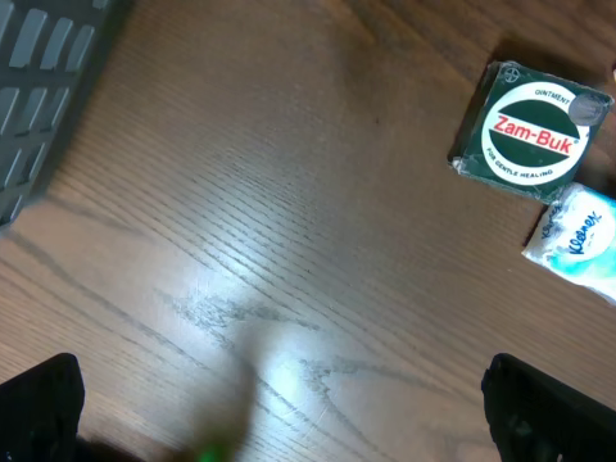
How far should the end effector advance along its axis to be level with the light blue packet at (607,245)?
13.5 cm
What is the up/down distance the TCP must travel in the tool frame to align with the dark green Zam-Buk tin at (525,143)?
Up 1.5 cm
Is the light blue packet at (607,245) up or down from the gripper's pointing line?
Down
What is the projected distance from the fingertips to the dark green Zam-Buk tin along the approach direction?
15.8 cm
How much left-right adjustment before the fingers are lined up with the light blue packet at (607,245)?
Right 18.6 cm
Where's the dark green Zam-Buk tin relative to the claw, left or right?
Right
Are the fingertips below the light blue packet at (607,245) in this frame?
Yes
